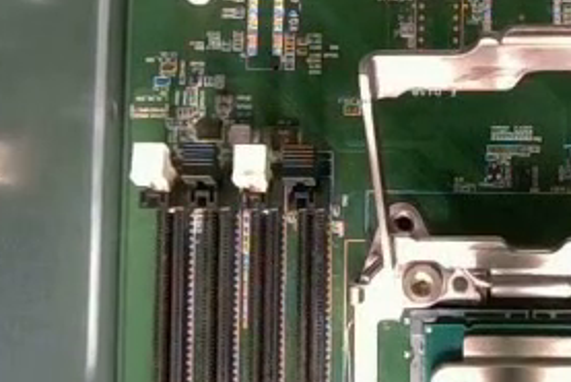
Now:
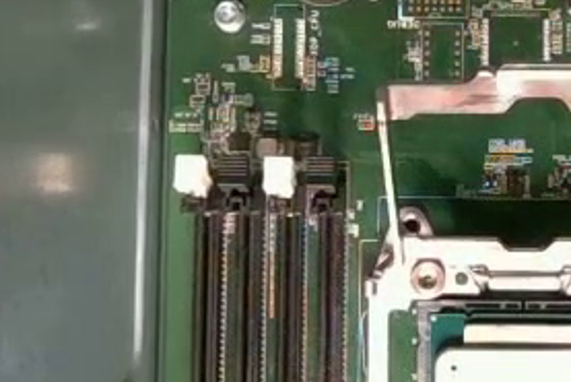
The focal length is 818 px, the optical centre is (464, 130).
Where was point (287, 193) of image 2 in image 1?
[261, 186]
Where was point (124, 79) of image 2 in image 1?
[75, 56]
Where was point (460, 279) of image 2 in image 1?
[459, 285]
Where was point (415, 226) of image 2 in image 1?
[407, 224]
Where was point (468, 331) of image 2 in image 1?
[468, 344]
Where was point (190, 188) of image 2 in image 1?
[150, 181]
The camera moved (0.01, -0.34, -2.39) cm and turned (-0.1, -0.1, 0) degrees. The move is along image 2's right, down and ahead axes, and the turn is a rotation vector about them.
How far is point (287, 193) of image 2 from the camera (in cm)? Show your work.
In image 1: (261, 186)
Lens distortion: small
With the camera's turn undone = (261, 186) rotated by (0.1, 0.1, 0) degrees = (263, 185)
Parallax in x = 263 - 287 = -24 px
Pixels from centre = 263 - 464 = -201 px
Depth = (focal length * move right - pixels from centre * move ahead) / parallax = (818 * 0.01 - (-201) * (-2.39)) / (-24) = (8.18 - 480.39) / (-24) = -472.21 / (-24) = 19.7 cm
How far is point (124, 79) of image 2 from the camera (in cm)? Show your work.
In image 1: (75, 56)
Lens distortion: small
With the camera's turn undone = (75, 56) rotated by (0.1, 0.1, 0) degrees = (77, 55)
Parallax in x = 77 - 124 = -47 px
Pixels from centre = 77 - 464 = -387 px
Depth = (focal length * move right - pixels from centre * move ahead) / parallax = (818 * 0.01 - (-387) * (-2.39)) / (-47) = (8.18 - 924.93) / (-47) = -916.75 / (-47) = 19.5 cm
